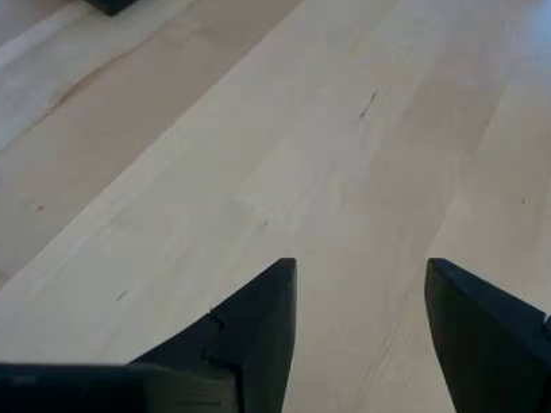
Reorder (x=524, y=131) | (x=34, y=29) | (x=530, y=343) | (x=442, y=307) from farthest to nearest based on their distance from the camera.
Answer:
(x=524, y=131) > (x=34, y=29) > (x=442, y=307) > (x=530, y=343)

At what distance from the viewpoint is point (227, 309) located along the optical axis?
7.7 centimetres

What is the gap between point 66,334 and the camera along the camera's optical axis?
0.563 ft

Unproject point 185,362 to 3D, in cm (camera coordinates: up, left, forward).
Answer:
(-2.1, 1.2, 6.0)

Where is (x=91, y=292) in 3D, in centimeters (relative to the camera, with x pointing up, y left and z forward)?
(-3.4, 7.3, 18.0)

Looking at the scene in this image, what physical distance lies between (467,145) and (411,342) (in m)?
0.123

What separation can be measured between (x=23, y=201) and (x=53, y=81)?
0.218ft

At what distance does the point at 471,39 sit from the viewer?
290 millimetres

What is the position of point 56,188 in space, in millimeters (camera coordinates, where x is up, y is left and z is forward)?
(8, 95, 197)

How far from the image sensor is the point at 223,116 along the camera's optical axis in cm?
22.8

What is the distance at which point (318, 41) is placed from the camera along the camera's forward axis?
0.868 feet

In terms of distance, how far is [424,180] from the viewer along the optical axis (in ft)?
0.754

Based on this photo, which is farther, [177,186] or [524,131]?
[524,131]

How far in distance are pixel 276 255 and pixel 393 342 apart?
6.4 centimetres

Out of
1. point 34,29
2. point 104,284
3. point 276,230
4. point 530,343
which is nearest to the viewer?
point 530,343

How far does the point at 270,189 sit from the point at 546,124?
7.39 inches

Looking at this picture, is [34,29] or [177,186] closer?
[177,186]

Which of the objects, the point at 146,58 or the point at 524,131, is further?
the point at 524,131

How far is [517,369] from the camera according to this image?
0.059m

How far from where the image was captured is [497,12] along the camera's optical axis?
30.9 cm

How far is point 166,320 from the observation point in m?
0.179

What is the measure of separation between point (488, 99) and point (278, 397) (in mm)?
248

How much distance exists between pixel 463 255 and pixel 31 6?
262 mm
